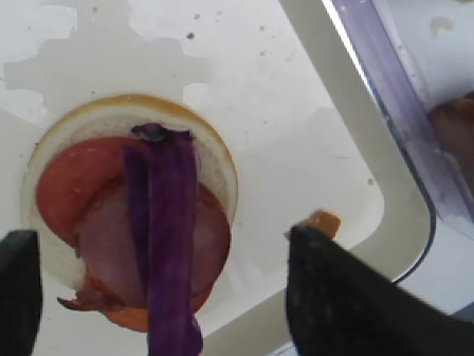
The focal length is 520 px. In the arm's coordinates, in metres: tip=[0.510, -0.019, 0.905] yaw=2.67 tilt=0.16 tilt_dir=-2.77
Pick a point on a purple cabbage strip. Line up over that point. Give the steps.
Purple cabbage strip: at (174, 337)
Spot straight below the gripper: (142, 175)
Offset right in the image ≈ 0.009 m
Offset up in the image ≈ -0.053 m
Image right, in the arm's axes = (cos(yaw), sin(yaw)) = (cos(2.67), sin(2.67)) = (-0.891, 0.454)
Image up, in the arm's axes = (-sin(yaw), cos(yaw)) = (-0.454, -0.891)
Move = offset right × image right + offset up × image up = 0.009 × (-0.891, 0.454) + (-0.053) × (-0.454, -0.891) = (0.016, 0.051) m
Goal = tip + move = (0.510, -0.019) + (0.016, 0.051) = (0.526, 0.032) m
Length of the move = √(0.016² + 0.051²) = 0.053 m
Lined up before moving (within 0.02 m)? 0.053 ≥ 0.02, so no
